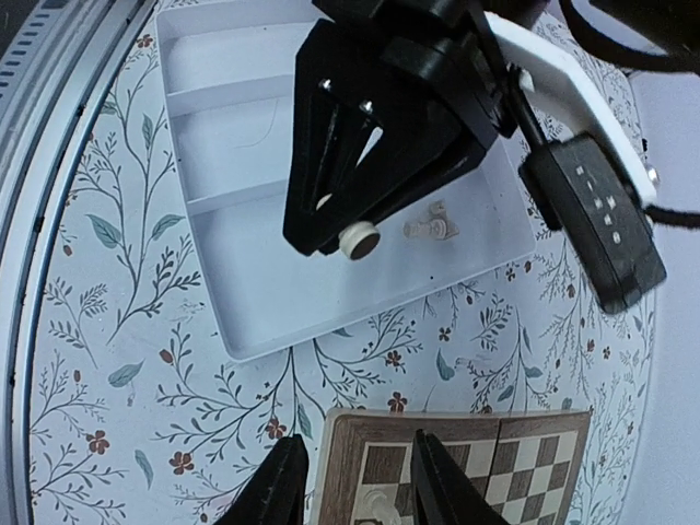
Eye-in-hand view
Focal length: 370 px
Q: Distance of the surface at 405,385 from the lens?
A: It's about 28.0 centimetres away.
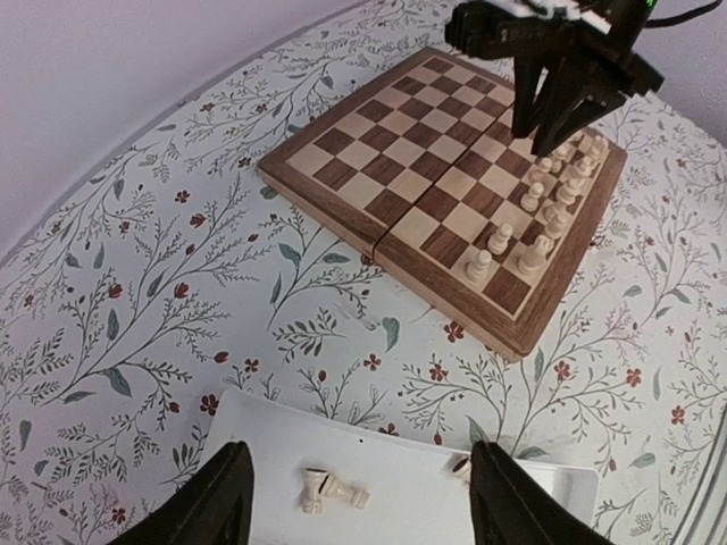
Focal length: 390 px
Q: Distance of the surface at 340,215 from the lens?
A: It's about 31.6 centimetres away.
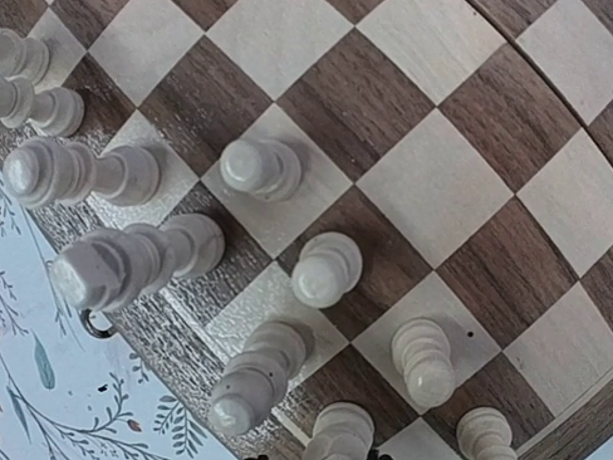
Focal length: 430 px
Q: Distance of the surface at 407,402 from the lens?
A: It's about 11.2 centimetres away.
